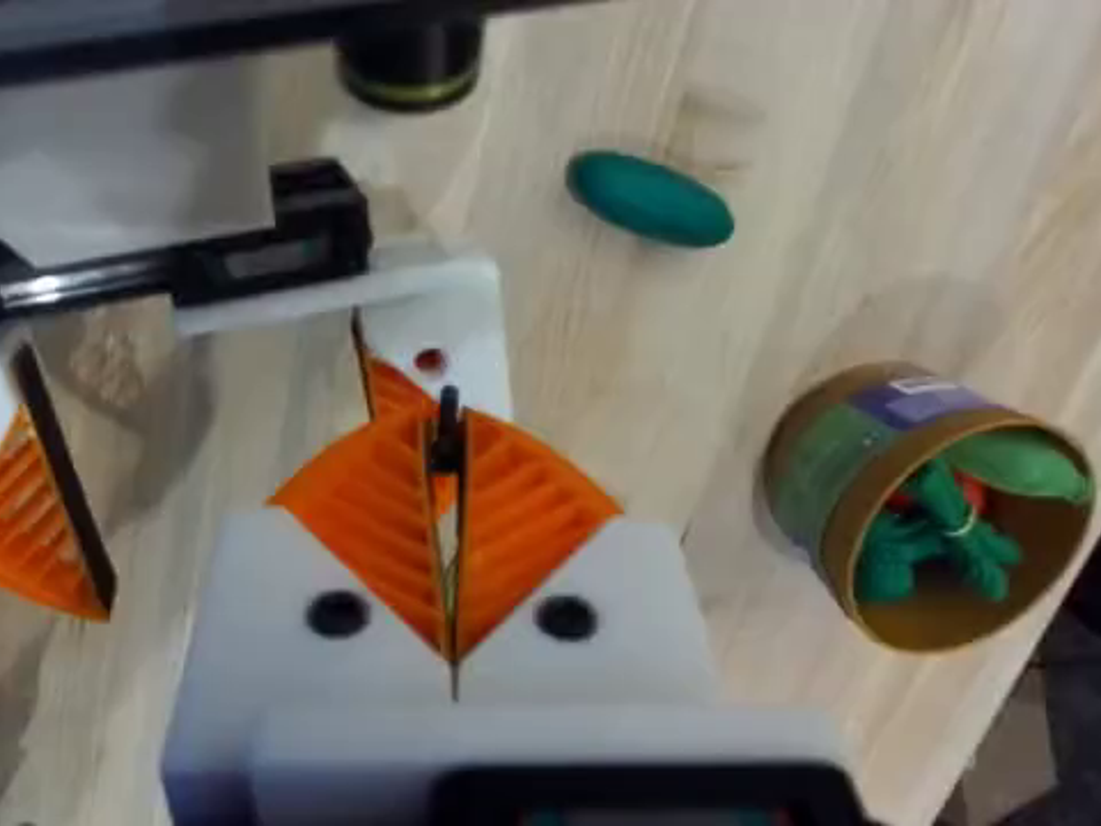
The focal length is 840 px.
camera-to-bucket at (833, 469) distance - 17 inches.
length of the vegetable at (652, 196) - 4 inches.
deeper of the thin black pin at (446, 414) and the counter at (712, 345) - The counter.
